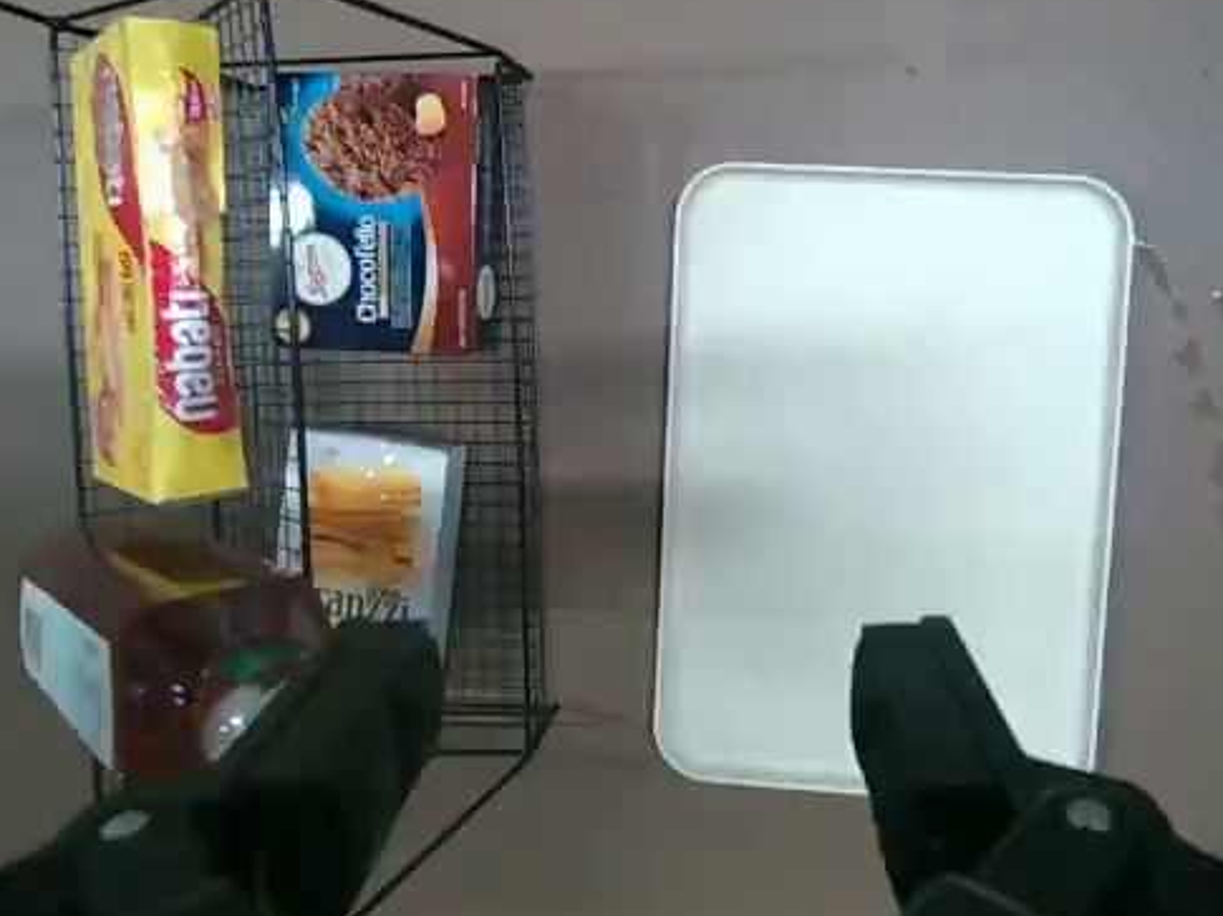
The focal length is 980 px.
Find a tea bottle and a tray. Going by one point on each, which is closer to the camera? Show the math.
Tea bottle: at (175, 649), depth ≈ 32.8 cm
Tray: at (891, 455), depth ≈ 59.5 cm
Depths: 32.8 < 59.5
Closer to the camera: tea bottle
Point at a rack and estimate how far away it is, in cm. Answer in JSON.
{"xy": [520, 475], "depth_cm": 61.3}
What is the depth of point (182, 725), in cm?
31.3
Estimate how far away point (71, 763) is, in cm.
65.1
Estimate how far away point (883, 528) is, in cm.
59.8
